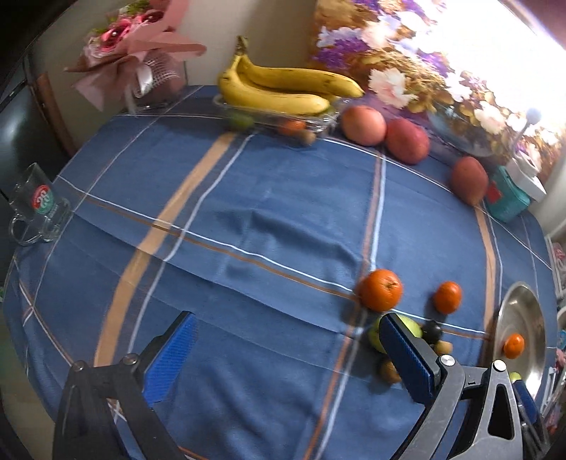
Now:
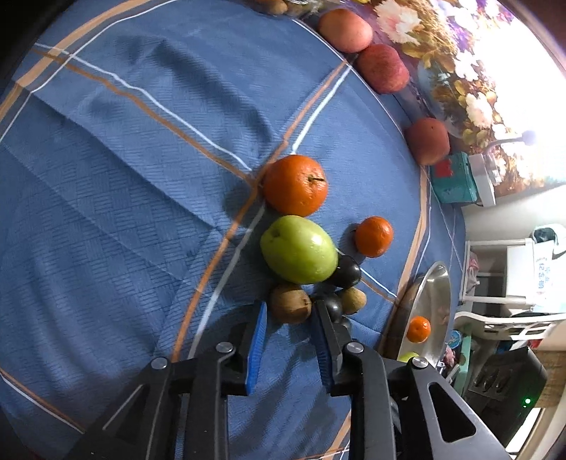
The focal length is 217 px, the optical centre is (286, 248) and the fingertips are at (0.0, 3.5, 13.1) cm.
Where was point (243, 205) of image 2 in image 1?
[352, 314]
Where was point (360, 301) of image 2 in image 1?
[446, 350]
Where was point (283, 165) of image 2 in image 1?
[369, 282]
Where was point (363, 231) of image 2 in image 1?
[438, 298]
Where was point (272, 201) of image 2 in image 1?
[370, 306]
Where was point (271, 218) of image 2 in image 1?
[372, 317]
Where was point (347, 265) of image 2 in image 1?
[431, 328]
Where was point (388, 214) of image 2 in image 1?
[456, 272]
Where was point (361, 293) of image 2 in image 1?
[447, 343]
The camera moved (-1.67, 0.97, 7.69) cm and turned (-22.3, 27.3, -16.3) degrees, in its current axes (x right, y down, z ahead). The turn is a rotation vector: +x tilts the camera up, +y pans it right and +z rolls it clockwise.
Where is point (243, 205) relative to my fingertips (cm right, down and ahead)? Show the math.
Same point in image 1: (352, 314)
Lens distortion: too large to triangulate
Estimated depth: about 12.7 cm
Right of the camera = (x - centre x) * depth / focal length = (243 - 286) * 12.7 / 217 = -2.5 cm
Down from the camera = (y - centre y) * depth / focal length = (205 - 248) * 12.7 / 217 = -2.5 cm
From the fingertips = (right, down, depth) - fingertips = (-2.5, -2.5, 12.7) - (0.0, 3.5, 13.1) = (-2.5, -6.0, -0.4) cm
Between the fingers? no
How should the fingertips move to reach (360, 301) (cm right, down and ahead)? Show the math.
Same point in image 1: (446, 350)
Lens distortion: too large to triangulate
Estimated depth: about 15.9 cm
Right of the camera: about 5.8 cm
Down from the camera: about 4.1 cm
From the fingertips = (right, down, depth) - fingertips = (5.8, 4.1, 15.9) - (0.0, 3.5, 13.1) = (5.8, 0.6, 2.8) cm
Between the fingers? no
